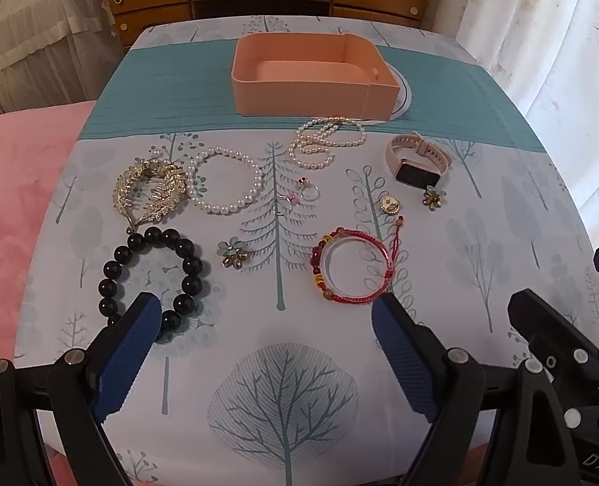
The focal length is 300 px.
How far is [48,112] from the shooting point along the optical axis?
46.1cm

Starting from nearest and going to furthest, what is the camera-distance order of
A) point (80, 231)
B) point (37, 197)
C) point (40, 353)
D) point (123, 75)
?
point (40, 353) → point (80, 231) → point (123, 75) → point (37, 197)

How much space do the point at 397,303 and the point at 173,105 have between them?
322 mm

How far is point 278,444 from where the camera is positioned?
0.548 ft

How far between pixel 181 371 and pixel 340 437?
118 millimetres

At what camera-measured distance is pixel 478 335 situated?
0.209 meters

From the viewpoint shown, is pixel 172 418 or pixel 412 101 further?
pixel 412 101

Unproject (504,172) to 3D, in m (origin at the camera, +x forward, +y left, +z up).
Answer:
(0.297, -0.257, 0.078)

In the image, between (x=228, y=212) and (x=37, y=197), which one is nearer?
(x=228, y=212)

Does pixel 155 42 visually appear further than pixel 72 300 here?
Yes

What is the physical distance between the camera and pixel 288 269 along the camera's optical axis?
22.4 cm

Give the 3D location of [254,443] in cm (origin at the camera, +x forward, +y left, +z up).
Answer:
(16.6, 2.6, -13.6)

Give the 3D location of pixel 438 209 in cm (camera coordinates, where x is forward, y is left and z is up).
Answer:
(26.2, -13.3, 2.9)

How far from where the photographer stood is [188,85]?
31.8 centimetres

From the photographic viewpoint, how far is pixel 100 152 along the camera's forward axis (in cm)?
26.0

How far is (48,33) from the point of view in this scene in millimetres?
589

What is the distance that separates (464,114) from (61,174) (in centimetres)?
51.6

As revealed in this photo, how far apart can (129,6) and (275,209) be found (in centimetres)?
108.4

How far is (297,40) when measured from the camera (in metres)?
0.325

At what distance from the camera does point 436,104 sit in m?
0.342

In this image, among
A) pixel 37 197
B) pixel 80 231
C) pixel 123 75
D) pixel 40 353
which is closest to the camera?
pixel 40 353

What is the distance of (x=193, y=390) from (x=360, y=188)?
0.215m

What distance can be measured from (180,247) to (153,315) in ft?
0.378
